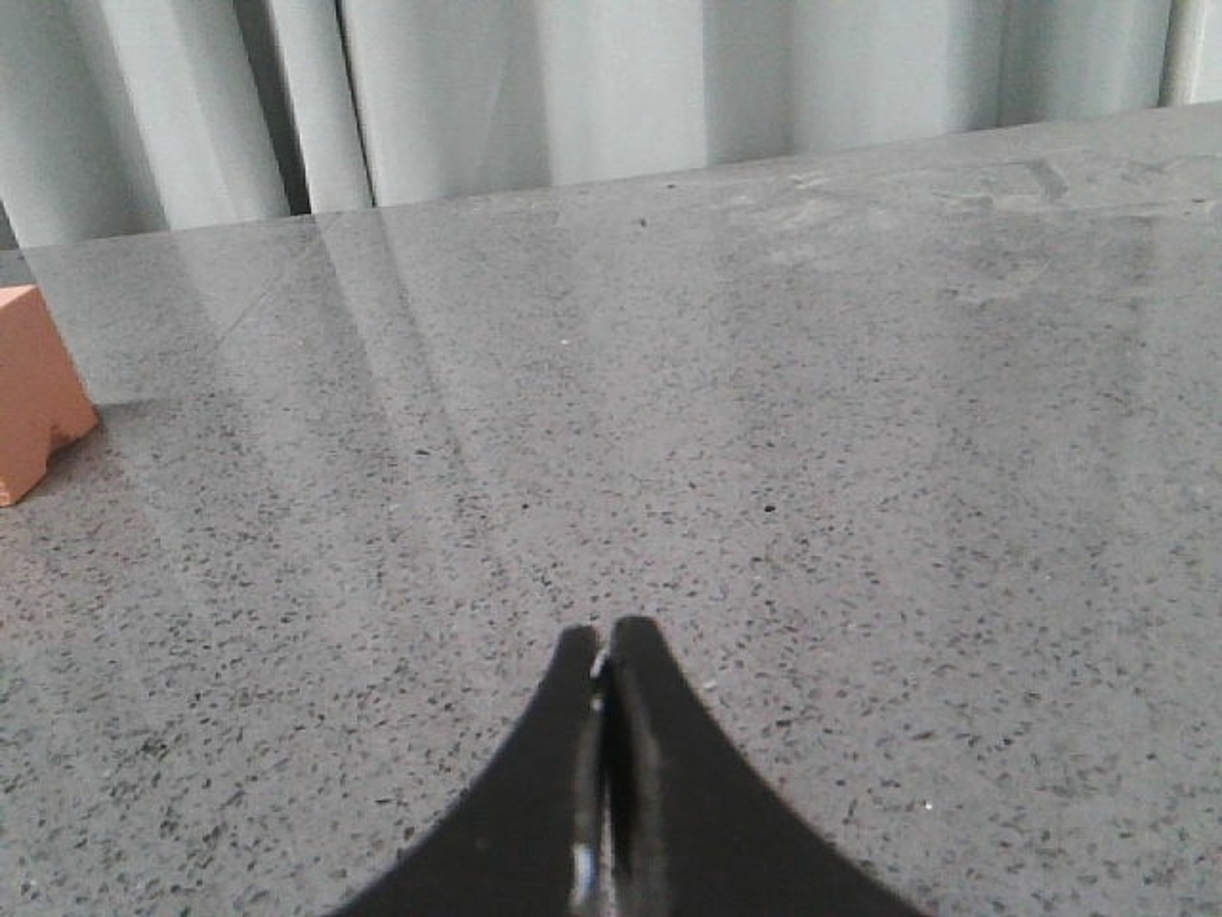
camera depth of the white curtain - 66.8 cm.
